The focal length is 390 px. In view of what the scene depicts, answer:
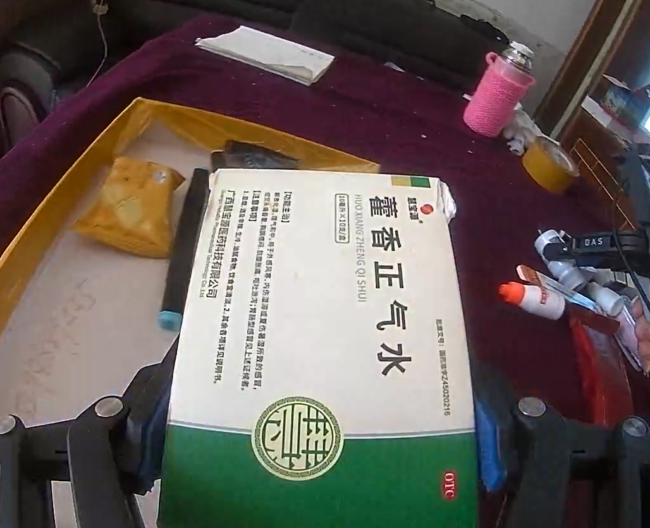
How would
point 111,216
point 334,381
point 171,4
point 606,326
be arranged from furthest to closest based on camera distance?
point 171,4 > point 606,326 > point 111,216 > point 334,381

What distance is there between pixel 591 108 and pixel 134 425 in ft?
5.71

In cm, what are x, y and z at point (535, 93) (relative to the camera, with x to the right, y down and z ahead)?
(112.6, -87.6, 169.4)

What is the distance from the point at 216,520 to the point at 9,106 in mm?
1440

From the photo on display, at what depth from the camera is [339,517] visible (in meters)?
0.07

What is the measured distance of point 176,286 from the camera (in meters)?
0.22

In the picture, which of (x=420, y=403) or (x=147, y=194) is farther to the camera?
(x=147, y=194)

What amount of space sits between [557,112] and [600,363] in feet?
5.62

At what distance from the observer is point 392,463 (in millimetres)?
80

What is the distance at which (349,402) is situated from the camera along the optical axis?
0.288ft

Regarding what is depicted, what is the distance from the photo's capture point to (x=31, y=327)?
6.62 inches

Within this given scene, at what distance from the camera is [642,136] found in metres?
1.07

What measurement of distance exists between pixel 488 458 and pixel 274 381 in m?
0.05

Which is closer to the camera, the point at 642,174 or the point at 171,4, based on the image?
the point at 642,174

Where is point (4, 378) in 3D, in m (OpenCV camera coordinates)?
(-0.164, 0.064, 0.144)

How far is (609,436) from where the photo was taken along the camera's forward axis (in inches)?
2.62

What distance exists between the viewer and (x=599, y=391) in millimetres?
271

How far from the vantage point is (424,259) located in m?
0.11

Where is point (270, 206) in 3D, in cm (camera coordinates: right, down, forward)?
(-1.6, -1.7, 11.4)

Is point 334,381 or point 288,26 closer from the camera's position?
point 334,381

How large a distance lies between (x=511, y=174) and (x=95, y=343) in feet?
1.97

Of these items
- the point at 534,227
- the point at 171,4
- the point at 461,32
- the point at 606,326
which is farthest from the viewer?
the point at 461,32

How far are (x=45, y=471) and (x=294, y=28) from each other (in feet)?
5.04
